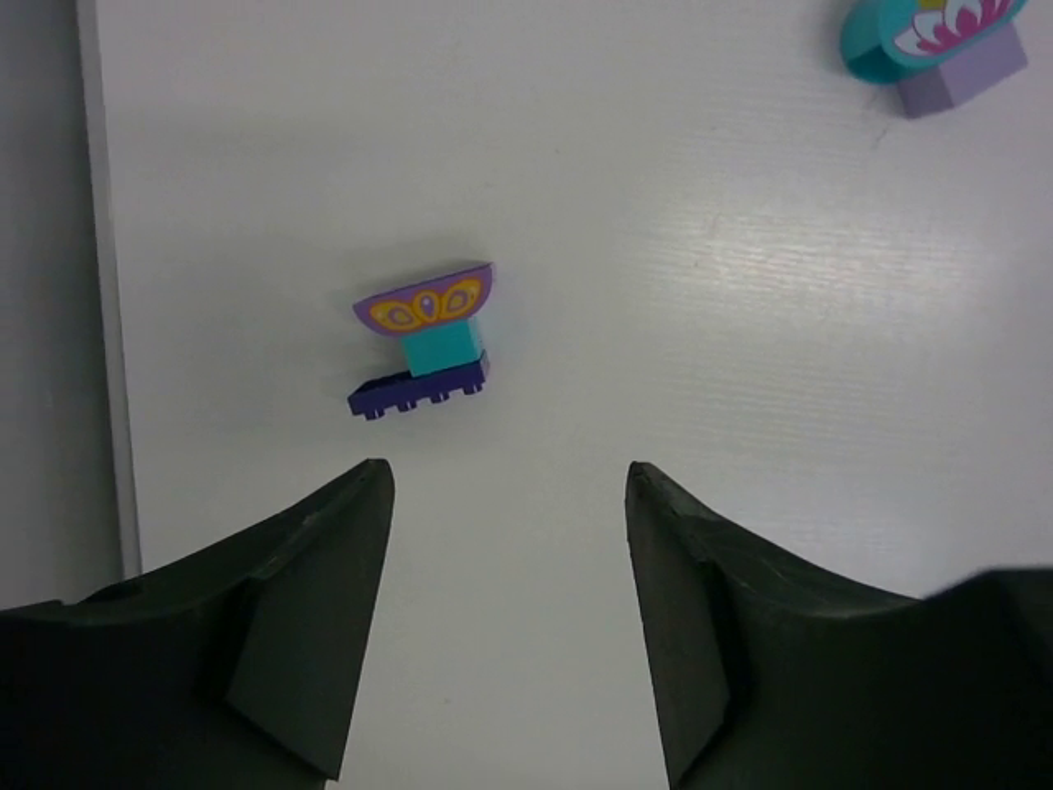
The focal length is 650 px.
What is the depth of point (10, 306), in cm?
33.3
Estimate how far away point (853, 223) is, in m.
0.296
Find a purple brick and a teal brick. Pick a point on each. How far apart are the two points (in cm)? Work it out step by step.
Purple brick: pixel (941, 89), depth ≈ 25.6 cm
Teal brick: pixel (445, 346), depth ≈ 28.5 cm
Gap in the image plane ≈ 22.8 cm
Depth gap = 28.5 - 25.6 = 2.9 cm
Distance = √(gap in the image plane² + depth gap²) = √(22.8² + 2.9²) = 23.0 cm
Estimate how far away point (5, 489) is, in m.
0.361
